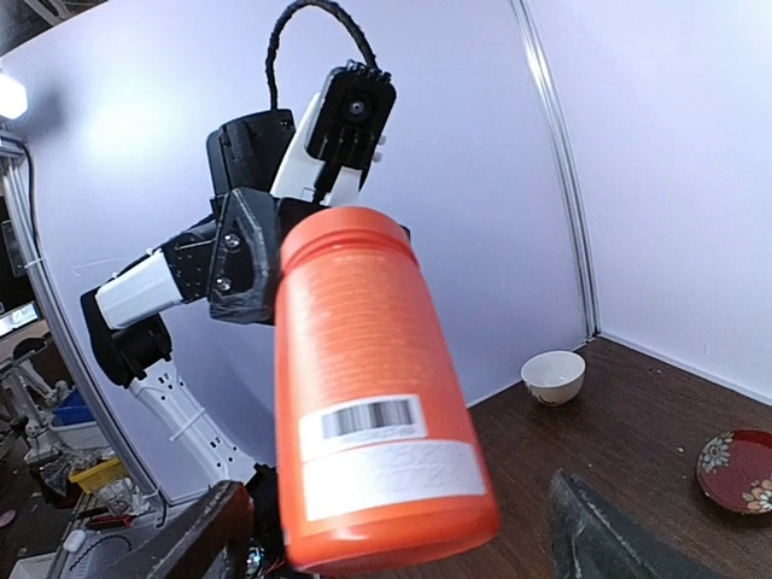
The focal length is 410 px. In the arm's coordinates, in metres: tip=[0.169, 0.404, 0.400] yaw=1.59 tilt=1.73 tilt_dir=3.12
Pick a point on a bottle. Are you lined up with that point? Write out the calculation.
Bottle: pixel (368, 399)
Going straight down, the gripper lands at: (398, 505)
Error right in the picture ≈ 0.001 m
Error up in the picture ≈ 0.005 m
Picture right, in the arm's axes = (cos(yaw), sin(yaw)) = (cos(1.59), sin(1.59)) = (-0.019, 1.000)
Picture up, in the arm's axes = (-sin(yaw), cos(yaw)) = (-1.000, -0.019)
Move = error right · picture right + error up · picture up = 0.001 · (-0.019, 1.000) + 0.005 · (-1.000, -0.019) = (-0.005, 0.001) m
Target = tip + move = (0.169, 0.404) + (-0.005, 0.001) = (0.164, 0.405) m
Length of the move = √((-0.005)² + 0.001²) = 0.005 m
Lined up (within 0.02 m)? 0.005 < 0.02, so yes
